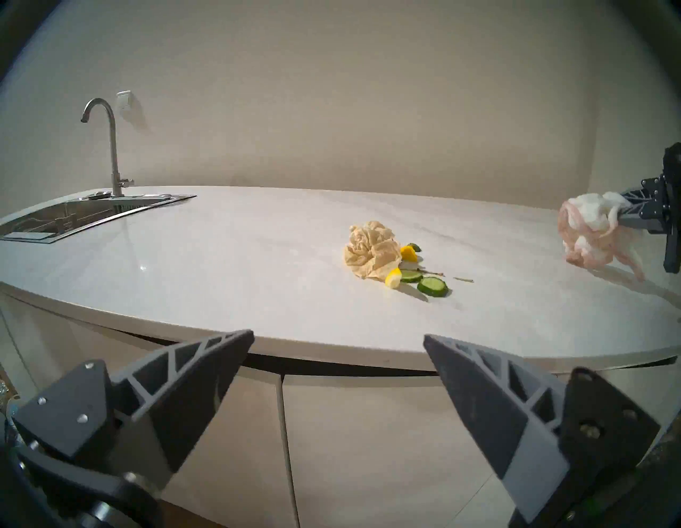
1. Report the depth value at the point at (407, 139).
The point at (407, 139) sits about 101.7 cm away.
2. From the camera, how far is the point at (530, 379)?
Roughly 6.4 cm from the viewpoint.
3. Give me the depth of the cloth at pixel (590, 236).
Roughly 25.4 cm from the viewpoint.
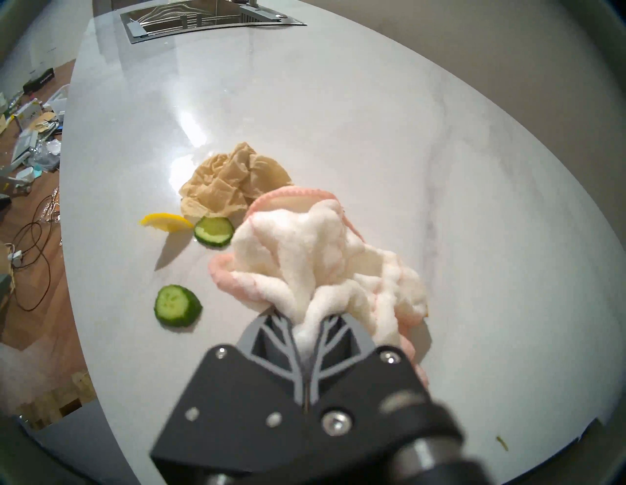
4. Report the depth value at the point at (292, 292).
The point at (292, 292) sits about 9.4 cm away.
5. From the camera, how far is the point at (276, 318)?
Roughly 9.0 cm from the viewpoint.
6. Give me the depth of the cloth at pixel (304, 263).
Roughly 9.7 cm from the viewpoint.
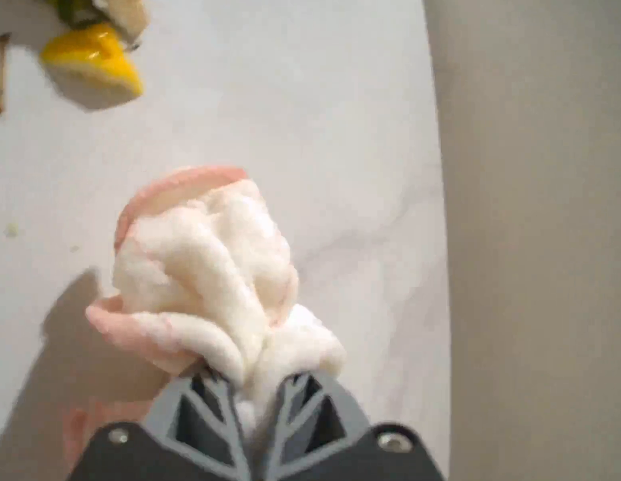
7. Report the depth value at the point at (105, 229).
The point at (105, 229) sits about 13.3 cm away.
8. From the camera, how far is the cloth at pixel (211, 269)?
Roughly 9.6 cm from the viewpoint.
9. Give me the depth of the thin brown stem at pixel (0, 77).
Roughly 10.3 cm from the viewpoint.
